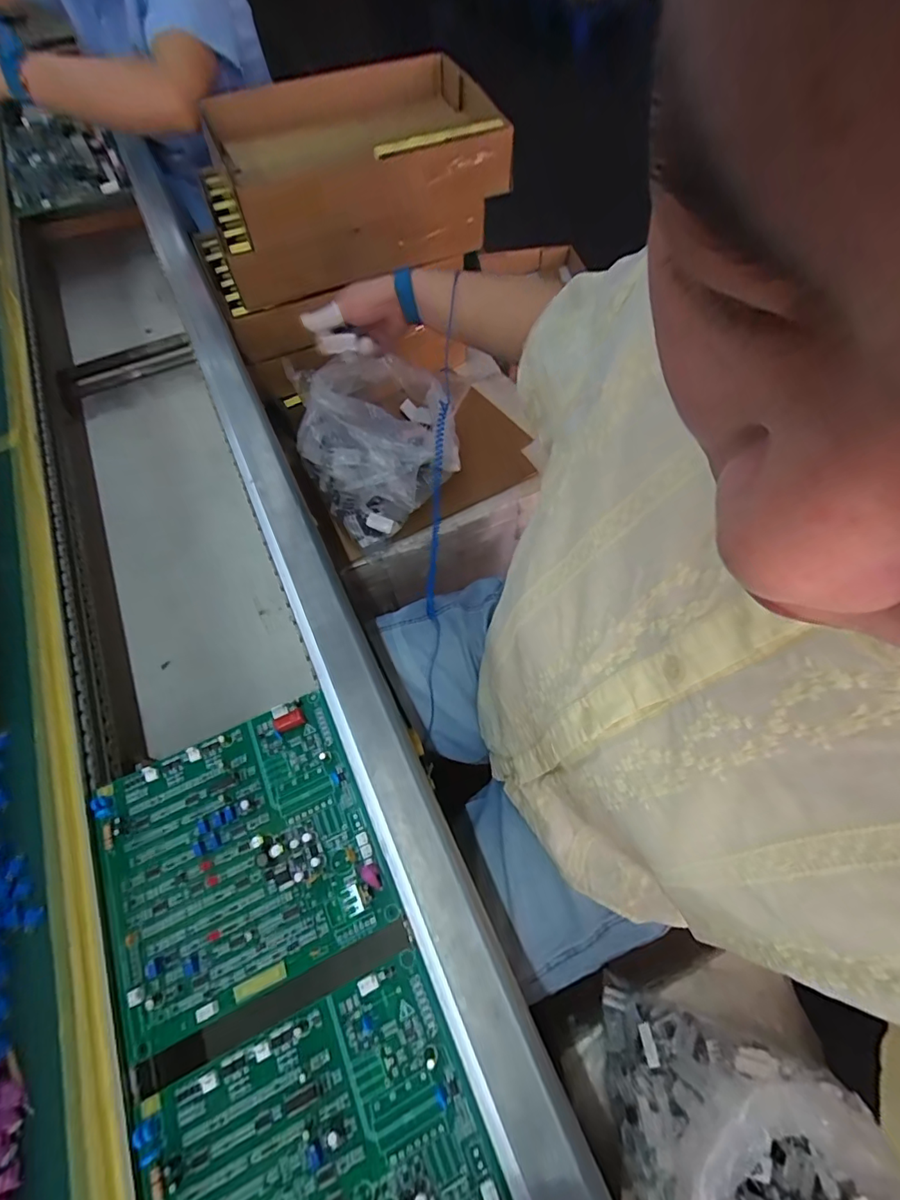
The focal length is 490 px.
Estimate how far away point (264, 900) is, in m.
0.35
